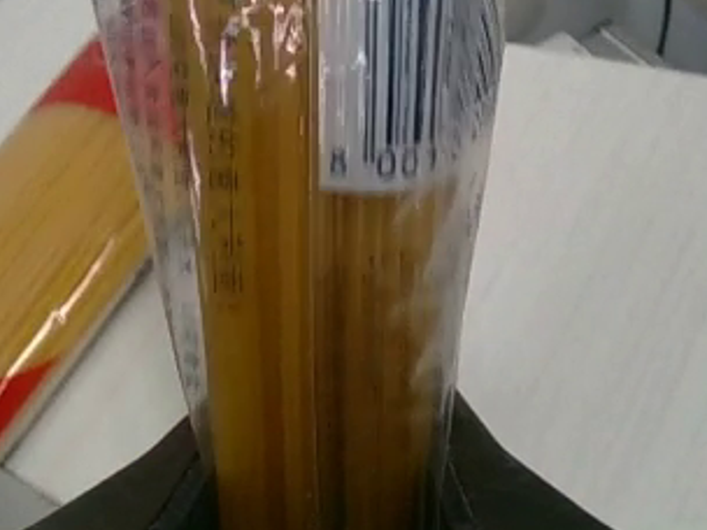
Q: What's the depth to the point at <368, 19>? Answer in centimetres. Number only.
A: 7
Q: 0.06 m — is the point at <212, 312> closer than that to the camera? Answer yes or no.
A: no
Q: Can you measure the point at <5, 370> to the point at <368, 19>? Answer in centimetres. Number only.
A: 22
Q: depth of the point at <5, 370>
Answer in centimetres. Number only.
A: 26
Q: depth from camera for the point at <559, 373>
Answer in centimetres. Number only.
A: 24
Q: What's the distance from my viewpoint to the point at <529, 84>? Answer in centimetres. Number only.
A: 30
